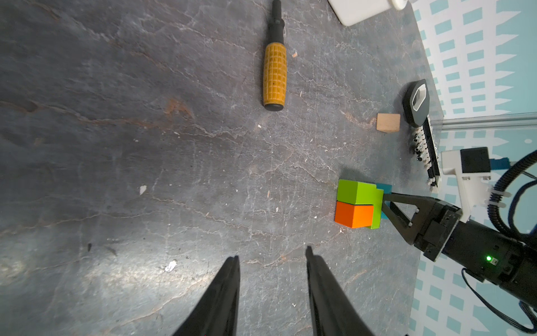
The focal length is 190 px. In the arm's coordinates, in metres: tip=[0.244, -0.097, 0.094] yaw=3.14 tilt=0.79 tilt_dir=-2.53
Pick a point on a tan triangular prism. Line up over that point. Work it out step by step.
Tan triangular prism: at (388, 122)
Where the gripper would land: (208, 223)
Error right in the image ≈ 0.329 m
Error up in the image ≈ 0.107 m
Image right, in the arm's axes = (cos(yaw), sin(yaw)) = (cos(3.14), sin(3.14)) = (-1.000, 0.002)
Image up, in the arm's axes = (-sin(yaw), cos(yaw)) = (-0.002, -1.000)
Move = error right * image right + error up * image up = 0.329 * (-1.000, 0.002) + 0.107 * (-0.002, -1.000) = (-0.329, -0.106) m
Goal = tip + move = (0.244, -0.097) + (-0.329, -0.106) = (-0.085, -0.203) m
Length of the move = sqrt((-0.329)^2 + (-0.106)^2) = 0.346 m
Lined up before moving (within 0.02 m)? 0.346 >= 0.02, so no
